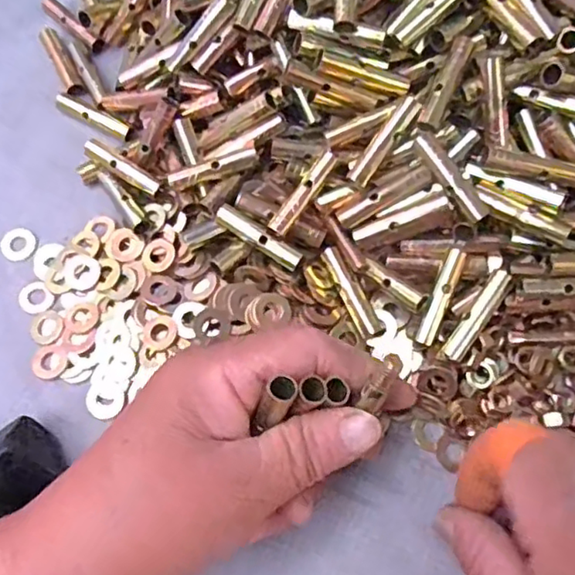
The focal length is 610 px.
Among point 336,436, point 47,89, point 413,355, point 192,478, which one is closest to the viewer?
point 192,478

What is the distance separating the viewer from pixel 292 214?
269 mm

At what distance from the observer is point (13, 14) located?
357 mm

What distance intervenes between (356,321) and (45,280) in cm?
14.8

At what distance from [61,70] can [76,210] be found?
0.265ft

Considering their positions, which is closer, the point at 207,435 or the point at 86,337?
the point at 207,435

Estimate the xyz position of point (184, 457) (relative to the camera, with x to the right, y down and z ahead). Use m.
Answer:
(-0.032, 0.052, 0.188)

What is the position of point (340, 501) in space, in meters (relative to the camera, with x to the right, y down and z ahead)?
(0.022, 0.090, 0.258)

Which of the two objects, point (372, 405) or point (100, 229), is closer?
point (372, 405)

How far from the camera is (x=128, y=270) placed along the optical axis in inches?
11.29

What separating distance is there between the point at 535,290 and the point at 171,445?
6.47 inches

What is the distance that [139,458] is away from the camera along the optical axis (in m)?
0.19

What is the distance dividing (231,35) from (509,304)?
0.582ft

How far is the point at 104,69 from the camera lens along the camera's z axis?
337 millimetres

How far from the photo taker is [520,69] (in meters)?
0.26

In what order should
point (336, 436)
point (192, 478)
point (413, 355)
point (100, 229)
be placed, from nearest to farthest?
point (192, 478), point (336, 436), point (413, 355), point (100, 229)

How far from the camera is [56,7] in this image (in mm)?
342

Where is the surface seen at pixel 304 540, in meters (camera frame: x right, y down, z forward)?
(0.007, 0.105, 0.254)

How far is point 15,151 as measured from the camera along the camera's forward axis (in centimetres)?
32.0

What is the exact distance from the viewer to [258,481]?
194mm

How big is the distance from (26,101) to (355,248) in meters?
0.20

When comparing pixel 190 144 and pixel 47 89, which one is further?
pixel 47 89

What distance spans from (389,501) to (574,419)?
0.09 m
